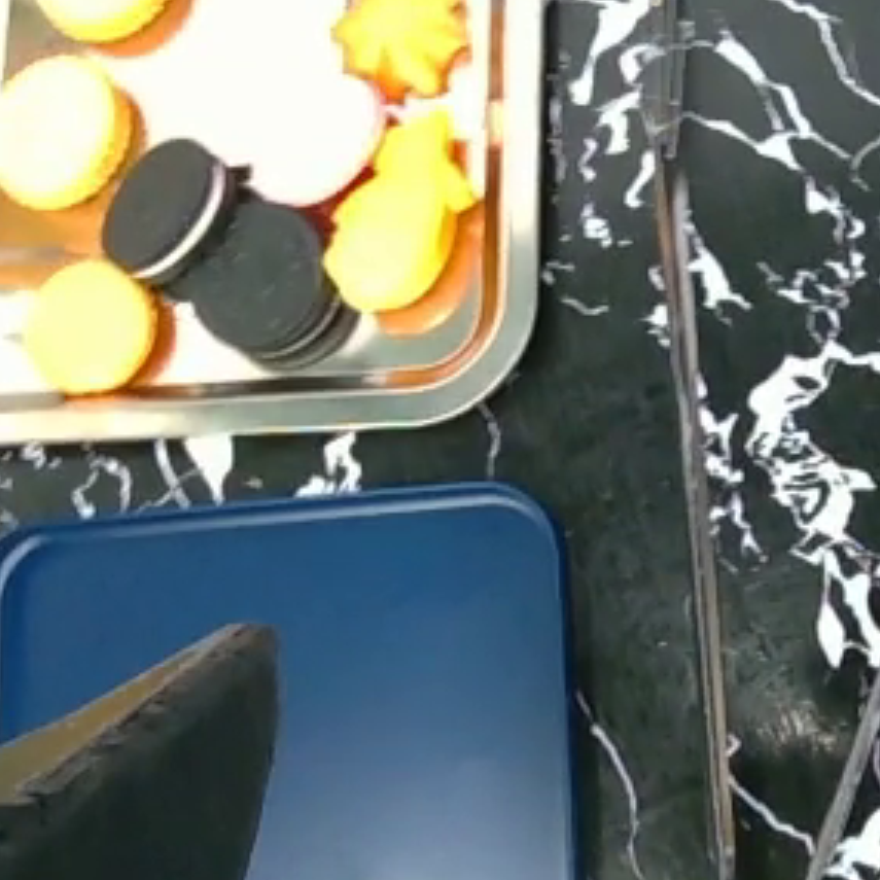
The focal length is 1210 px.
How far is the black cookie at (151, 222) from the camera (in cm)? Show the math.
Real size ≈ 4.5 cm
Edge pixels: (113, 261), (216, 159)
Size in pixels = √((216 - 113)² + (261 - 159)²) = 145 px
Depth = focal length · real size / size in pixels = 1210 · 4.5 / 145 = 37.6 cm
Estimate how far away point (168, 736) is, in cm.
11.9
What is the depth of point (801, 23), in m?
0.351
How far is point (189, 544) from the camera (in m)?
0.362
